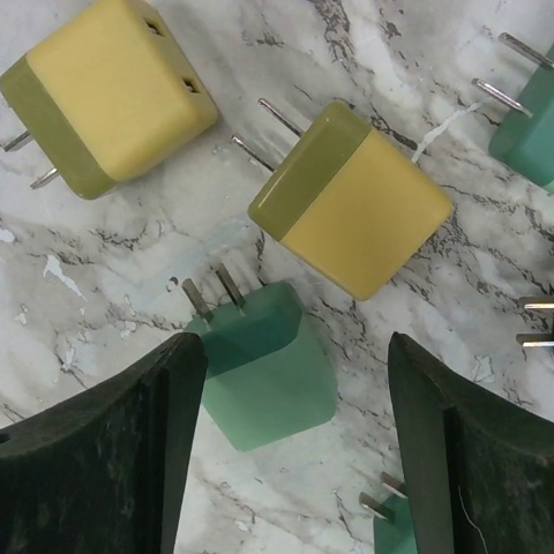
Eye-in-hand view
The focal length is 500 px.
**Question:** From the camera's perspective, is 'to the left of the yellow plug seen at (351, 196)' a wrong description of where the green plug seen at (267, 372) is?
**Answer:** no

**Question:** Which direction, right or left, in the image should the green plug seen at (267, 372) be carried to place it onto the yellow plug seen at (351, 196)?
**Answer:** right

